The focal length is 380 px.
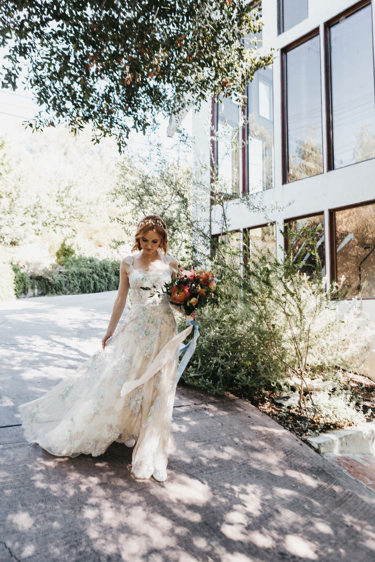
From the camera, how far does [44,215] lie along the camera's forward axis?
65.4 ft

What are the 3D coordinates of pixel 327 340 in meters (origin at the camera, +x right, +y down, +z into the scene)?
(1.88, 0.80, 5.07)

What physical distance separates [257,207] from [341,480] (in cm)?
598

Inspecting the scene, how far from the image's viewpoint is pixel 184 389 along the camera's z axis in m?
5.28

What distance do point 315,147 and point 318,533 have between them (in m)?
7.25

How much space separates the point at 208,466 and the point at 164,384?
84 cm

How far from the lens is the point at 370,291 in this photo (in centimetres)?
695

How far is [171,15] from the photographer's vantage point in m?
4.14

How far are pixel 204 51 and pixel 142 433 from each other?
4281mm

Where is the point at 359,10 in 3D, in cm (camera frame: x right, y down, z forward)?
(325, -510, 713)

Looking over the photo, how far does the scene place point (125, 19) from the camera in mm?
4051

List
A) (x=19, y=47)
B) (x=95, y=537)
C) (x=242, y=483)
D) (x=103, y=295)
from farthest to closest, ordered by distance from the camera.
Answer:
(x=103, y=295) > (x=19, y=47) > (x=242, y=483) > (x=95, y=537)

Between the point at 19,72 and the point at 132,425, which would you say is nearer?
the point at 132,425

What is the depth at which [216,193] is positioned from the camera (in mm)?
7828

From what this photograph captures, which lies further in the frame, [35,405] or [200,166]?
[200,166]

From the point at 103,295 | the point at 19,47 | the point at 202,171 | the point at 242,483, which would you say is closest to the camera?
the point at 242,483

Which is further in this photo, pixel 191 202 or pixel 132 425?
pixel 191 202

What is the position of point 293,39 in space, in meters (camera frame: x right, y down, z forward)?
(2.30, -5.26, 8.23)

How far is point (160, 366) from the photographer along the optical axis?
3.18 metres

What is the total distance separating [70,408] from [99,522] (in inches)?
45.8

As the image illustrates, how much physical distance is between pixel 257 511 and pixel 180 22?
485cm

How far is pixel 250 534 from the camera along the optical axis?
2498mm

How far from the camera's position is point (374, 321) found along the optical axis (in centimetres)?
644
